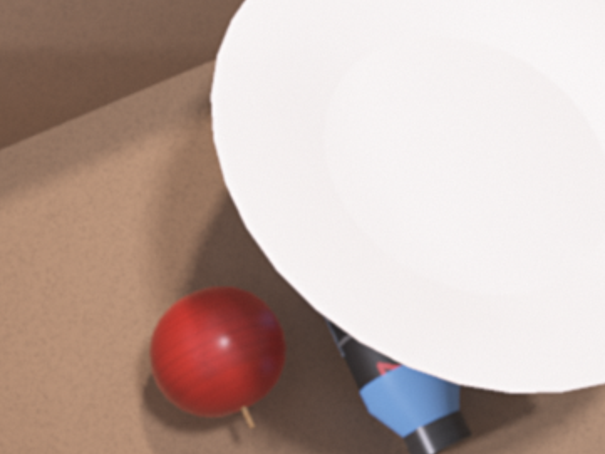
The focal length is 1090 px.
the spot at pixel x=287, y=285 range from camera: 21.5 inches.
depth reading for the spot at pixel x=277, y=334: 19.4 inches.
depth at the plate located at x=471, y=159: 18.0 inches.
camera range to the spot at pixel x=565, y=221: 17.8 inches.
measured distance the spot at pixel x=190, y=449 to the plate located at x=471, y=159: 7.7 inches.
